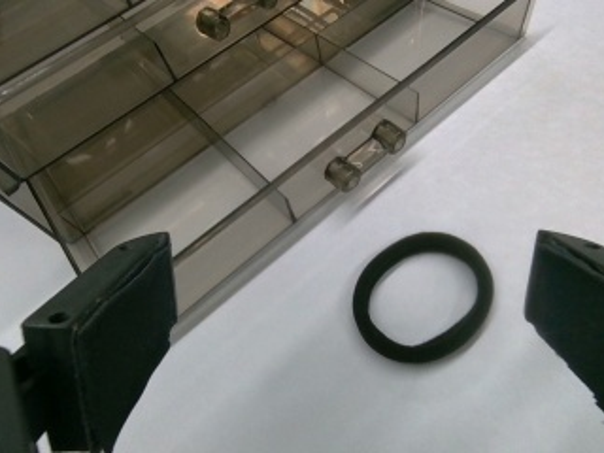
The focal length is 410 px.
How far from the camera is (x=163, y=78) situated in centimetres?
16.8

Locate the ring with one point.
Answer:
(423, 295)

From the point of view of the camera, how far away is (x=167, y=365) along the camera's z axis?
0.488 feet

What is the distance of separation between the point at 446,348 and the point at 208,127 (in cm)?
14.1

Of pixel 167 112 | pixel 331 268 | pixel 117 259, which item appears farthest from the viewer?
pixel 167 112

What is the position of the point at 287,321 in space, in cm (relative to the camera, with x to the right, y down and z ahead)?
(-0.5, 3.4, 14.8)

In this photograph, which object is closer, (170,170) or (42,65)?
(42,65)

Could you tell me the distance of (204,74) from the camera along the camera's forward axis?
0.18 m

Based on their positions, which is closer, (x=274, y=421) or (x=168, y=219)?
(x=274, y=421)

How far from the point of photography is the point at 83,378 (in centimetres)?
6.1

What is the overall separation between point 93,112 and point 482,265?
155 millimetres

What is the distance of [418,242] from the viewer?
0.15m

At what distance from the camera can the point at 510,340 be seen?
129mm

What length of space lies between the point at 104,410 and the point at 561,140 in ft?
0.59

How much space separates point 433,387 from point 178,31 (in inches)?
6.26

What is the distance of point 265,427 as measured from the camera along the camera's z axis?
5.14 inches

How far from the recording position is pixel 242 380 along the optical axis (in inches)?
5.51

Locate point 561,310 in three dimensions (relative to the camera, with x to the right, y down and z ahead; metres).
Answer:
(0.049, 0.016, 0.076)
